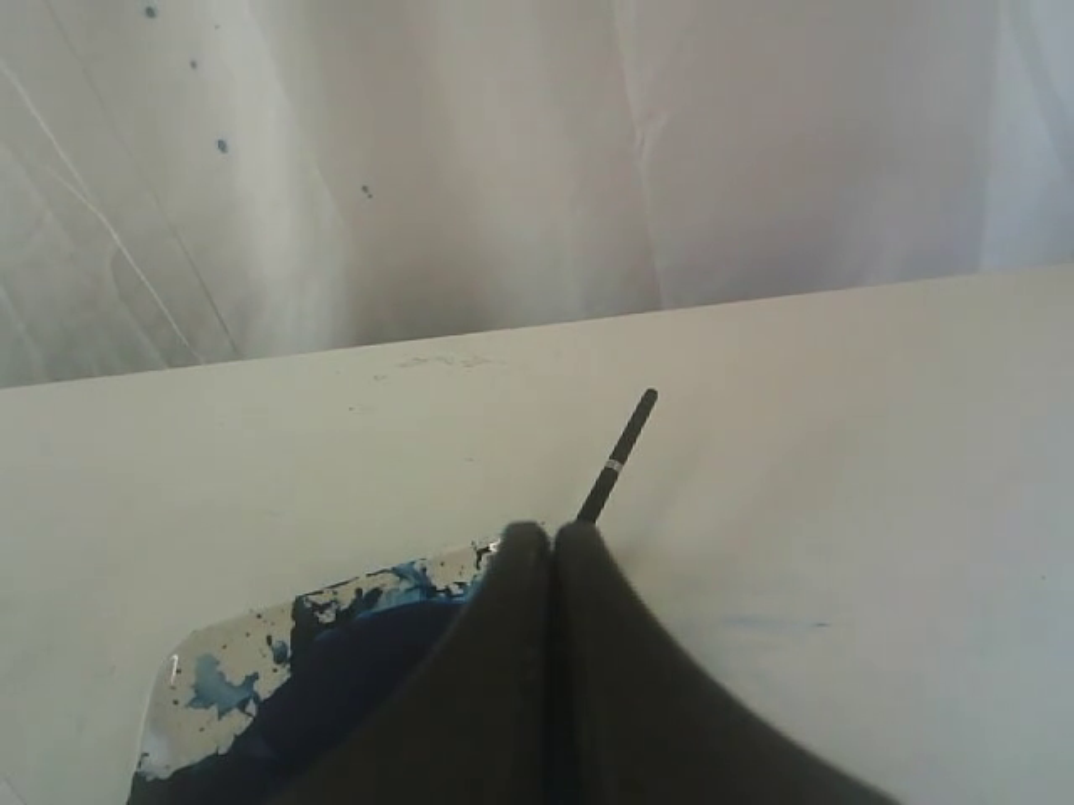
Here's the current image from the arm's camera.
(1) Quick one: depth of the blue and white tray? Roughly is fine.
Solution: about 433 mm
